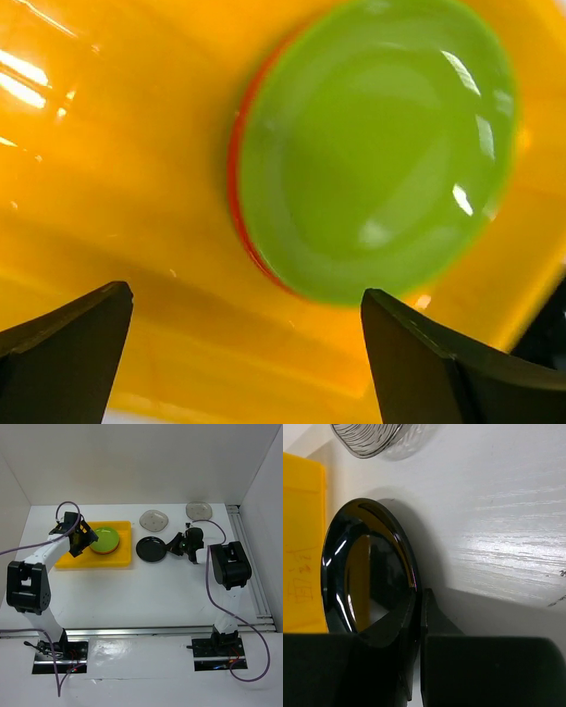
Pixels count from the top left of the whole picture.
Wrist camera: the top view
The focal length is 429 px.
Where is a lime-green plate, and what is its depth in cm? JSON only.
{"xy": [381, 144], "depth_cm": 22.1}
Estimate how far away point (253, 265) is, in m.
0.244
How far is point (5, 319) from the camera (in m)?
0.176
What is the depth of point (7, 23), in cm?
16.8
